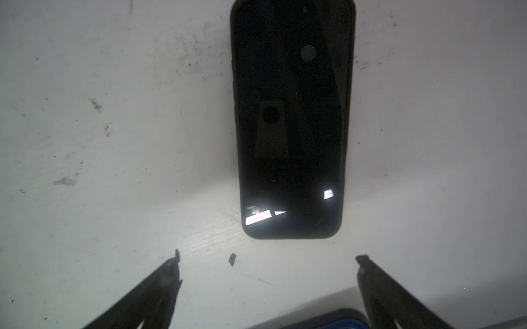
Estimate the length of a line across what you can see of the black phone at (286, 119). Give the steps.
Physical span ≈ 7.9 cm
Edge pixels: (235, 119), (348, 119)
Span in pixels = 348 - 235 = 113 px
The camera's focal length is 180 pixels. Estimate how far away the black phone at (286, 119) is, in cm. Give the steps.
Distance from the camera = focal length × physical span / span in pixels = 180 × 7.9 / 113 = 12.6 cm
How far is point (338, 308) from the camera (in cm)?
16.4
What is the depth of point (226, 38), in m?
0.12
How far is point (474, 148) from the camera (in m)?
0.14
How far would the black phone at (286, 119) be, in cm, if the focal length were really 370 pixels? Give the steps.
Distance from the camera = focal length × physical span / span in pixels = 370 × 7.9 / 113 = 25.9 cm
